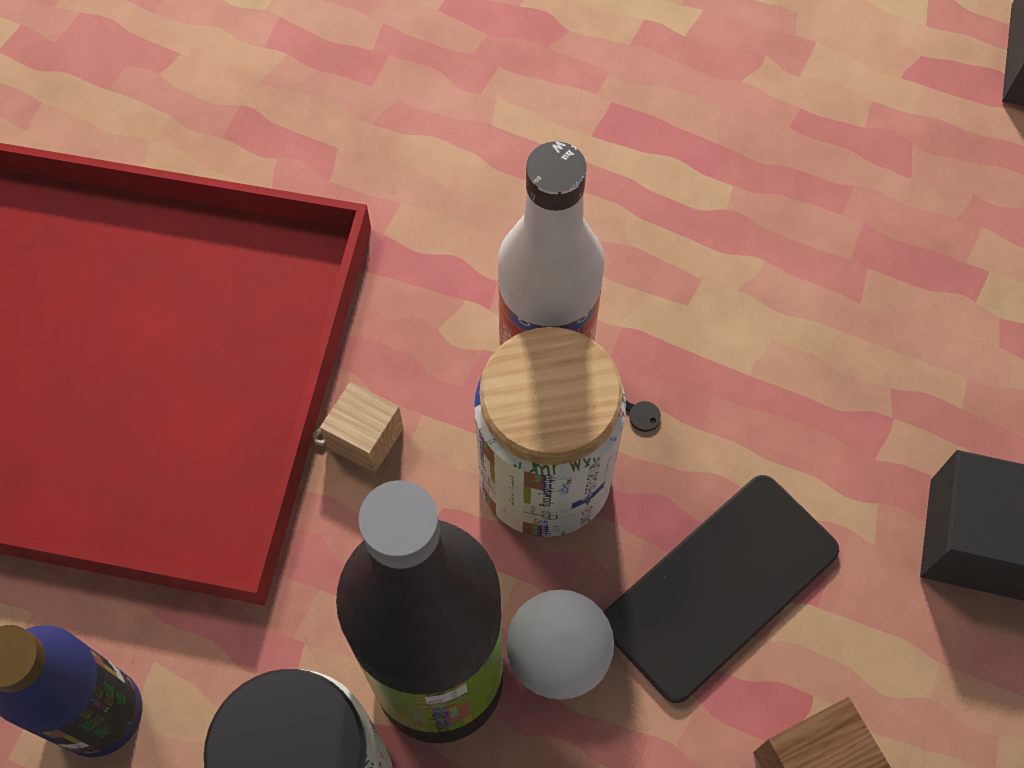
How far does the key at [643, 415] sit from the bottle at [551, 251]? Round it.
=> 19 centimetres.
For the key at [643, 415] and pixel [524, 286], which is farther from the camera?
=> The key at [643, 415].
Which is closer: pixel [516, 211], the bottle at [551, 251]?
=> The bottle at [551, 251].
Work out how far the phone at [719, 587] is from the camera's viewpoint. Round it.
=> 77 centimetres.
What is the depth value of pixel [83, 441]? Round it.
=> 82 centimetres.
